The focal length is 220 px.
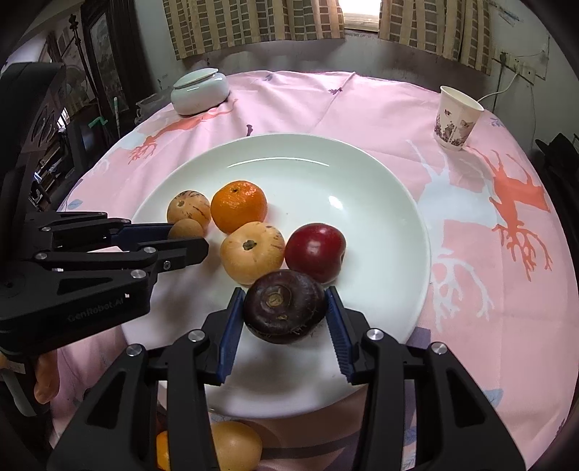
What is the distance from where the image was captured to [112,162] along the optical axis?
0.339 m

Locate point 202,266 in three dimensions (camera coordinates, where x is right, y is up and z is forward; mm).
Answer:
(-70, -24, 176)

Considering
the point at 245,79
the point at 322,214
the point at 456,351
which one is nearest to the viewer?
the point at 456,351

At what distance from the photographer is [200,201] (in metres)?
0.176

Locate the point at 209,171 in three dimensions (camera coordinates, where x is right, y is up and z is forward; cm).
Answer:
(-8.5, 7.1, 22.7)

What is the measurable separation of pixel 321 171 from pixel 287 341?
0.540 ft

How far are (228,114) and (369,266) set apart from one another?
0.372 metres

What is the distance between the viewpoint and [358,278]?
15.3 cm

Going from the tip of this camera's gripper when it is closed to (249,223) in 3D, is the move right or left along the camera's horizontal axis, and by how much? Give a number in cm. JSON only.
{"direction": "left", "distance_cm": 2.8}

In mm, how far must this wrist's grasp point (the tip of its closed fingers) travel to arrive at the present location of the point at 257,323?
31

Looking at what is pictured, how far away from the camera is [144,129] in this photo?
404 mm

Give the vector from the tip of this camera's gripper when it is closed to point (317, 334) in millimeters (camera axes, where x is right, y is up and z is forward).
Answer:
(19, -27, 5)

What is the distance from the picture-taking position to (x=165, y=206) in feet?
0.678

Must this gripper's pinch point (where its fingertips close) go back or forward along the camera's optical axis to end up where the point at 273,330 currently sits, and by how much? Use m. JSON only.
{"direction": "back", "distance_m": 0.030}

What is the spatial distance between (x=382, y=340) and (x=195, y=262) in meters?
0.121

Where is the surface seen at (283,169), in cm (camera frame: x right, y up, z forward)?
(-0.3, 7.0, 22.4)

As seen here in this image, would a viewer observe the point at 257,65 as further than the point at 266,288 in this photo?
Yes

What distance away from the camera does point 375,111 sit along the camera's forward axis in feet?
1.039

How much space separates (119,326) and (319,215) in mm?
214

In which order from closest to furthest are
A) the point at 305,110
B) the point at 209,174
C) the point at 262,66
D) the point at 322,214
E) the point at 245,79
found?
the point at 322,214 → the point at 209,174 → the point at 305,110 → the point at 245,79 → the point at 262,66

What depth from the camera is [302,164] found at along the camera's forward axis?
0.221 m

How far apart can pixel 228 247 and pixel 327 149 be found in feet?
0.463

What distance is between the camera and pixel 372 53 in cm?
65.4

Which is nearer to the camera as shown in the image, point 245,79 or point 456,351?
point 456,351

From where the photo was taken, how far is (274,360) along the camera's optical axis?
0.127m

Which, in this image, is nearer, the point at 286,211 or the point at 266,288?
the point at 266,288

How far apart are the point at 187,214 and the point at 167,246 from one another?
0.058 metres
